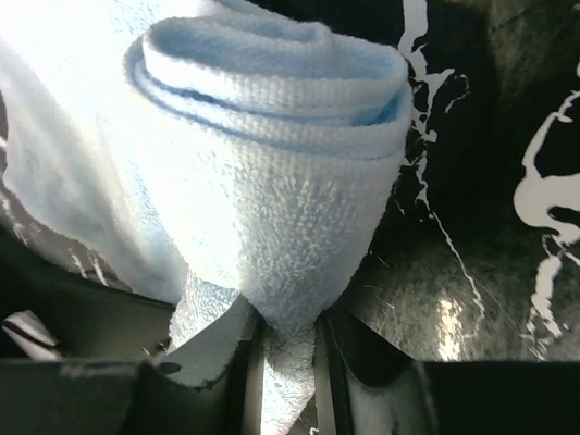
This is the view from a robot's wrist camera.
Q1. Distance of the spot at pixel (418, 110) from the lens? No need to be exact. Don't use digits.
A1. One hundred ten millimetres

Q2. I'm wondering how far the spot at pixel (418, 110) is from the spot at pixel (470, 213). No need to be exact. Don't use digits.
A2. Thirty-one millimetres

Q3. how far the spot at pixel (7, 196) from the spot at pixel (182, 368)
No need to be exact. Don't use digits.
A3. Three hundred seventy-one millimetres

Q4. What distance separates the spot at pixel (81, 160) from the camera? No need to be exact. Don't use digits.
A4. Two hundred seventeen millimetres

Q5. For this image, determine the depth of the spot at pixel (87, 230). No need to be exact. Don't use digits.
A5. Two hundred forty-three millimetres

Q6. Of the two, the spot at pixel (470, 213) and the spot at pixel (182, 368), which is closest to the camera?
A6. The spot at pixel (182, 368)

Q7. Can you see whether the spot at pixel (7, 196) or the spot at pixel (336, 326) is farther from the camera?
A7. The spot at pixel (7, 196)

